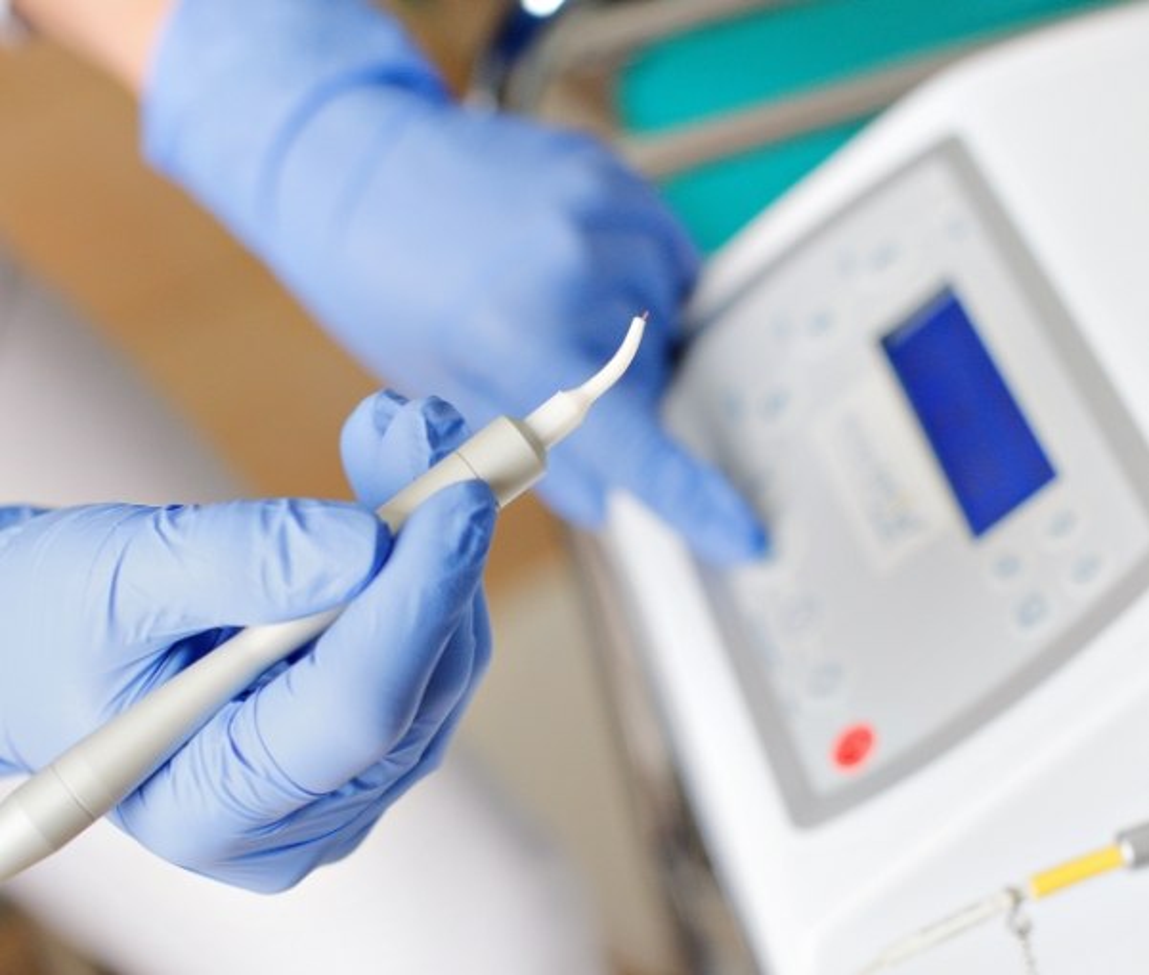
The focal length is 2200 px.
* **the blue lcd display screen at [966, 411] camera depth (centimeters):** 53.9
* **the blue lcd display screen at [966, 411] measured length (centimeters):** 5.4
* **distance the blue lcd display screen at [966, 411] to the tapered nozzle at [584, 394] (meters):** 0.155
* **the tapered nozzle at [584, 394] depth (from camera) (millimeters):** 415
